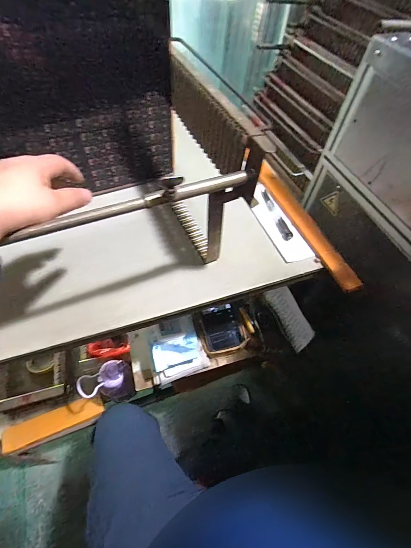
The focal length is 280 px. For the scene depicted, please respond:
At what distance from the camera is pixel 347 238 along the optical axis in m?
0.558

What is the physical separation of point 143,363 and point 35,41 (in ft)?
1.881

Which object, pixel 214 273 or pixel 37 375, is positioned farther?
pixel 37 375

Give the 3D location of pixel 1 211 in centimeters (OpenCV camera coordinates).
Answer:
(-17.6, -5.4, 24.1)

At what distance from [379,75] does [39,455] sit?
1.304m

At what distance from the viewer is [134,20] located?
38.6 centimetres

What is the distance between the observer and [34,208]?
264 mm

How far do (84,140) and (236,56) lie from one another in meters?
1.288

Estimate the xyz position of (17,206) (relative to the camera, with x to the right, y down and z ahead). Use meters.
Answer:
(-0.170, -0.061, 0.252)

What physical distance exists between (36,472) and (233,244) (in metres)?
1.048

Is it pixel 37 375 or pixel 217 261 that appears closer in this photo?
pixel 217 261

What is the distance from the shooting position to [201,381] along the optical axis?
97.0 cm

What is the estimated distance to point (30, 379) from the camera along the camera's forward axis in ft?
2.864

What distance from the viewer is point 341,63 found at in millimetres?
665

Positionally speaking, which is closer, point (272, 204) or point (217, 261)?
point (217, 261)

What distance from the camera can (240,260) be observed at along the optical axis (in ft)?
1.623

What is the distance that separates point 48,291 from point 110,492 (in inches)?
14.96

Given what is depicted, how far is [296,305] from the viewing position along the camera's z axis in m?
0.652

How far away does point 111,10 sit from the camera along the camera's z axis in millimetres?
371

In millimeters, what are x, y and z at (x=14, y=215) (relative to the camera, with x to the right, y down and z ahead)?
(-171, -53, 250)

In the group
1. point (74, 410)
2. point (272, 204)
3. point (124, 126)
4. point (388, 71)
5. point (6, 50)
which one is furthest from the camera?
point (74, 410)

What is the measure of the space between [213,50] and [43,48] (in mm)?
1252

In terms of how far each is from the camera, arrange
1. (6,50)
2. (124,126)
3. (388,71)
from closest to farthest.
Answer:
(6,50)
(388,71)
(124,126)
